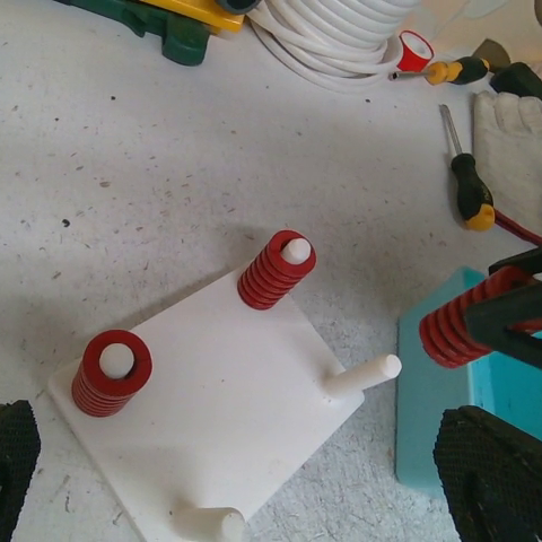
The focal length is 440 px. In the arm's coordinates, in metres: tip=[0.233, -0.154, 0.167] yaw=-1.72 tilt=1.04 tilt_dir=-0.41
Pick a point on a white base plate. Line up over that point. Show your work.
White base plate: pixel (233, 411)
Where the gripper would land: (122, 490)
Error right in the image ≈ 0.057 m
Error up in the image ≈ 0.044 m
Image right, in the arm's axes = (cos(yaw), sin(yaw)) = (cos(-1.72), sin(-1.72)) = (-0.149, -0.989)
Image up, in the arm's axes = (-sin(yaw), cos(yaw)) = (0.989, -0.149)
Move = error right · image right + error up · image up = 0.057 · (-0.149, -0.989) + 0.044 · (0.989, -0.149) = (0.035, -0.063) m
New position = tip + move = (0.233, -0.154) + (0.035, -0.063) = (0.268, -0.217) m
Distance to move = √(0.035² + (-0.063)²) = 0.072 m
Already lined up (within 0.02 m)? 0.072 ≥ 0.02, so no
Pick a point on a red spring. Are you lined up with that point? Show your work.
Red spring: pixel (99, 395)
Where the gripper would land: (122, 490)
Error right in the image ≈ -0.023 m
Error up in the image ≈ 0.032 m
Image right, in the arm's axes = (cos(yaw), sin(yaw)) = (cos(-1.72), sin(-1.72)) = (-0.149, -0.989)
Image up, in the arm's axes = (-sin(yaw), cos(yaw)) = (0.989, -0.149)
Move = error right · image right + error up · image up = -0.023 · (-0.149, -0.989) + 0.032 · (0.989, -0.149) = (0.035, 0.018) m
New position = tip + move = (0.233, -0.154) + (0.035, 0.018) = (0.268, -0.136) m
Distance to move = √(0.035² + 0.018²) = 0.039 m
Lined up (within 0.02 m)? 0.039 ≥ 0.02, so no
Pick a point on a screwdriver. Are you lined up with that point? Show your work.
Screwdriver: pixel (475, 208)
Where the gripper would land: (122, 490)
Error right in the image ≈ 0.308 m
Error up in the image ≈ 0.260 m
Image right, in the arm's axes = (cos(yaw), sin(yaw)) = (cos(-1.72), sin(-1.72)) = (-0.149, -0.989)
Image up, in the arm's axes = (-sin(yaw), cos(yaw)) = (0.989, -0.149)
Move = error right · image right + error up · image up = 0.308 · (-0.149, -0.989) + 0.260 · (0.989, -0.149) = (0.211, -0.343) m
New position = tip + move = (0.233, -0.154) + (0.211, -0.343) = (0.444, -0.497) m
Distance to move = √(0.211² + (-0.343)²) = 0.403 m
Lined up (within 0.02 m)? 0.403 ≥ 0.02, so no
